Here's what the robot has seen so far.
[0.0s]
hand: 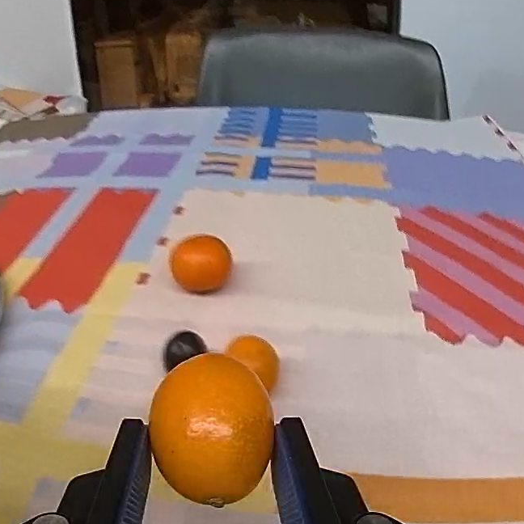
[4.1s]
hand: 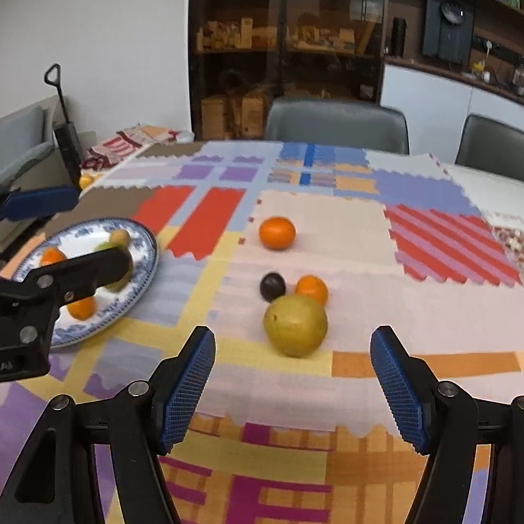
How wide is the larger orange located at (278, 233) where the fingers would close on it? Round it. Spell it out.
Four centimetres.
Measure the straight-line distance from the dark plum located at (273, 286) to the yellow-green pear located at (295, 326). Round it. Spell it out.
Seven centimetres.
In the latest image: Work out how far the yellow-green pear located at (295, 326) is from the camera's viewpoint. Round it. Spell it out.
Twenty centimetres.
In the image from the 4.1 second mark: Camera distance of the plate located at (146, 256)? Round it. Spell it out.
Thirty centimetres.
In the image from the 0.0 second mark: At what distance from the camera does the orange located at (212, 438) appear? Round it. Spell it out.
Eleven centimetres.
